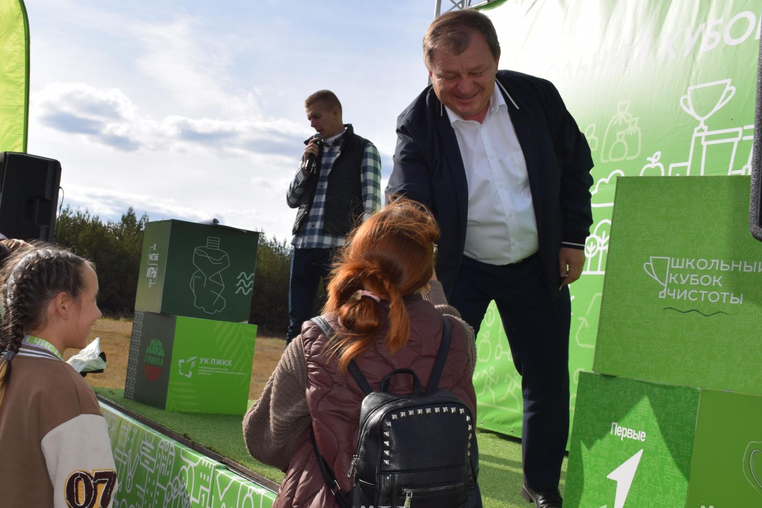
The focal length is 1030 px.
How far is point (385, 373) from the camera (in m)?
2.090
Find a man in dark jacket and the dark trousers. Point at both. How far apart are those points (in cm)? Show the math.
Man in dark jacket: at (502, 217), depth ~ 308.4 cm
Dark trousers: at (527, 353), depth ~ 312.5 cm
Difference in the image plane ~ 41.7 cm
Depth difference = 312.5 - 308.4 = 4.1 cm
Distance = sqrt(difference in the image plane**2 + depth difference**2) = sqrt(41.7**2 + 4.1**2) = 41.9 cm
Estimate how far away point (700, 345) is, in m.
2.405
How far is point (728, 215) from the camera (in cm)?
238.0
